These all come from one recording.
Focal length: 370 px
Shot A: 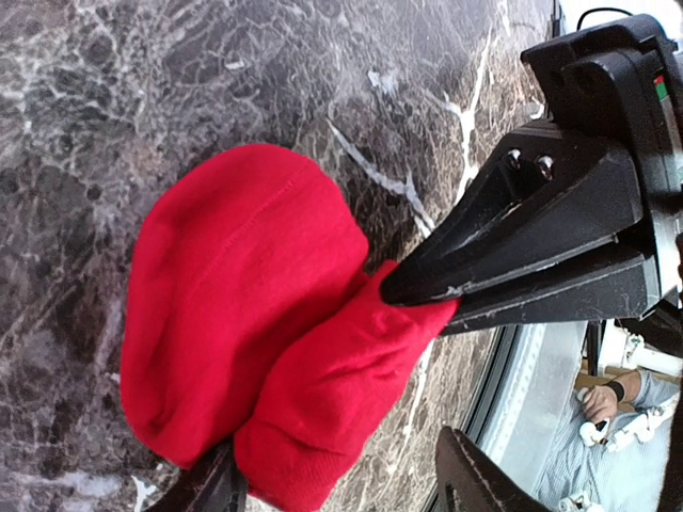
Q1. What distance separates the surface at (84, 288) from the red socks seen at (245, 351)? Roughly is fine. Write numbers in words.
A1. Four centimetres

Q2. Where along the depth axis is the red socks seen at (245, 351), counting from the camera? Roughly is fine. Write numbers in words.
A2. Eight centimetres

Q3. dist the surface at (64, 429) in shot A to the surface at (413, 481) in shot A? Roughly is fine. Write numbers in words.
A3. Seventeen centimetres

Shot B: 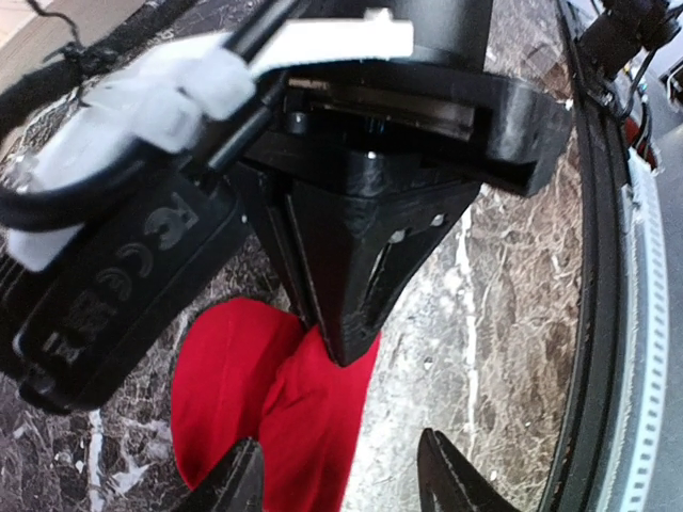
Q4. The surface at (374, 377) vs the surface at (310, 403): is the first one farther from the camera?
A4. Yes

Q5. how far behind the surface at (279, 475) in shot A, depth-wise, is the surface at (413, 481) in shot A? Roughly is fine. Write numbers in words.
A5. Ten centimetres

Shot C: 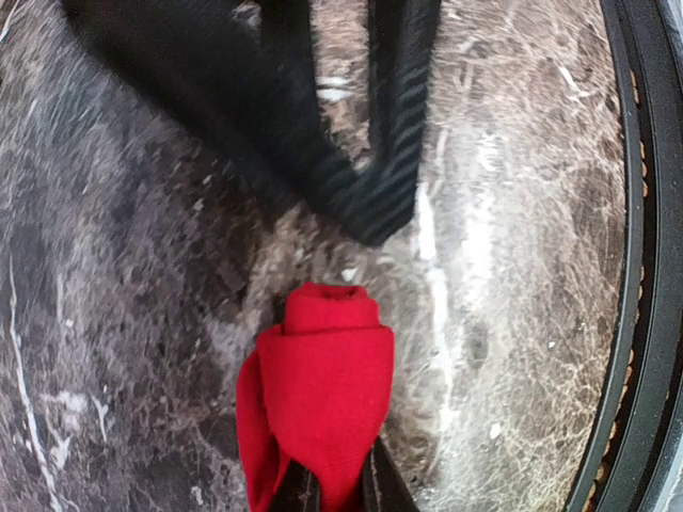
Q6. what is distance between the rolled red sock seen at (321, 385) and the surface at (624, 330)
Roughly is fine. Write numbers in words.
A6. Eleven centimetres

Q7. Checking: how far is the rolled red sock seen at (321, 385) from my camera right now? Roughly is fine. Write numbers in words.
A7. Seven centimetres

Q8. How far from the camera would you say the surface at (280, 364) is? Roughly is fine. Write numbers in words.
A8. Eight centimetres

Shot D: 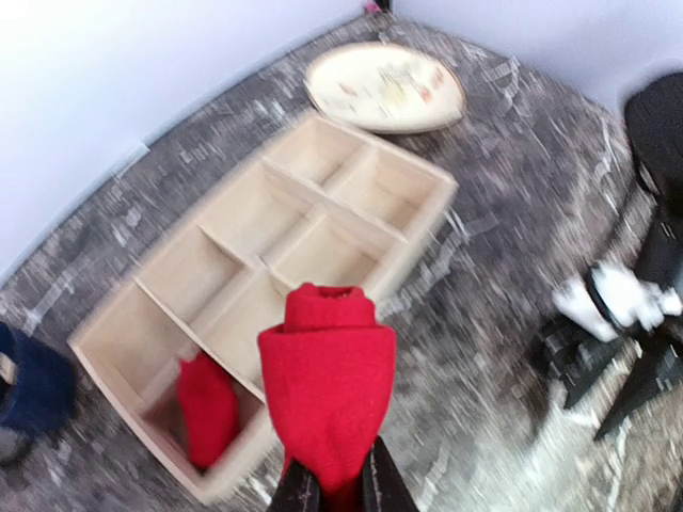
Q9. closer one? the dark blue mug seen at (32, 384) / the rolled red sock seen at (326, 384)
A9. The rolled red sock

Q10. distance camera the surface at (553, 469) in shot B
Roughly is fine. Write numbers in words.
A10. Sixteen centimetres

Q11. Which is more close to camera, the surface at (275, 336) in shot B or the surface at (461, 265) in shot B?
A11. The surface at (275, 336) in shot B

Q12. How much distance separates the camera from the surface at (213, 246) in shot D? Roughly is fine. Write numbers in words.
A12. Thirty-two centimetres

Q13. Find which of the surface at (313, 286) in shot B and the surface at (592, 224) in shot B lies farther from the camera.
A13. The surface at (592, 224) in shot B

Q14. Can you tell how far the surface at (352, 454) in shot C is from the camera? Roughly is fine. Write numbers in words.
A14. Seven centimetres

